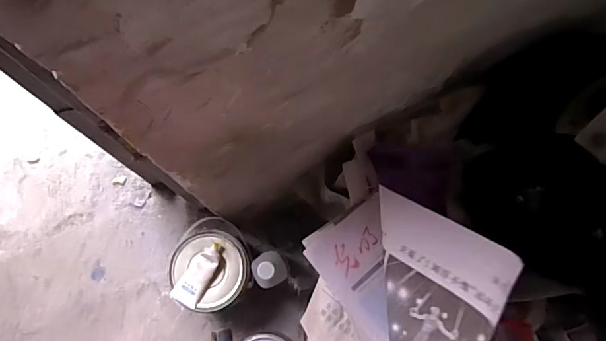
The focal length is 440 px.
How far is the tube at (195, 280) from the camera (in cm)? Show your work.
Edge pixels: (216, 242), (181, 303)
Actual size ≈ 13.4 cm
Size in the image = √((216 - 181)² + (303 - 242)²) = 70 px
Depth = focal length × actual size / size in the image = 440 × 13.4 / 70 = 84.2 cm
